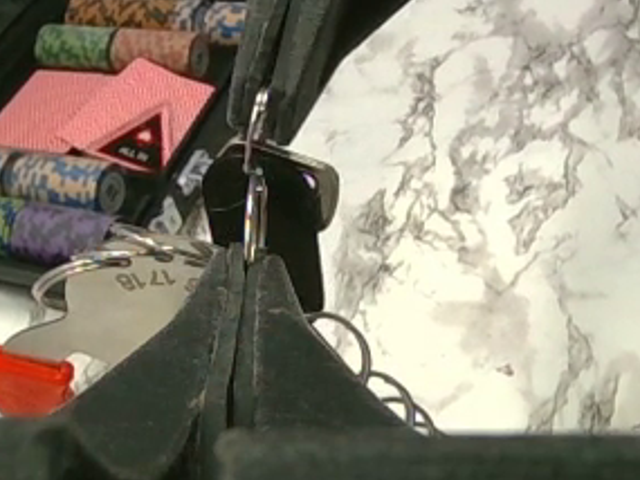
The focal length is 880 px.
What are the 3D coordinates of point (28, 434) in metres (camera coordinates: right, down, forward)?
(-0.012, 0.008, 0.037)

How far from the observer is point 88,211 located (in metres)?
0.541

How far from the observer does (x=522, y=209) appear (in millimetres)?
535

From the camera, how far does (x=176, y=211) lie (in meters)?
0.541

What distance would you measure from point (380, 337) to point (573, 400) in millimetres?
105

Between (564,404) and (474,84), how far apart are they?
10.35 inches

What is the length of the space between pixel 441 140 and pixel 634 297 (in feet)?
0.558

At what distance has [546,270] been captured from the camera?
50.2 centimetres

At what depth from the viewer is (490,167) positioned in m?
0.565

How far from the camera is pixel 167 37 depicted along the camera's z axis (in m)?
0.647

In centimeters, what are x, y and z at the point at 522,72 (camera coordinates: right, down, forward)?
(14.4, -12.0, 62.5)

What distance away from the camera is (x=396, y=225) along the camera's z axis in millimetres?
542

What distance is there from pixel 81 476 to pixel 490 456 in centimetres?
1.9

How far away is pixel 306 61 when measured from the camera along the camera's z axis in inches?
5.97

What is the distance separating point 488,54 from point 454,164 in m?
0.120

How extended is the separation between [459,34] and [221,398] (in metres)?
0.615

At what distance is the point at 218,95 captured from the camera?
606 mm

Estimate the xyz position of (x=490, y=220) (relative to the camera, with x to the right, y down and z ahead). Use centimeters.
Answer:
(10.2, -1.2, 53.4)
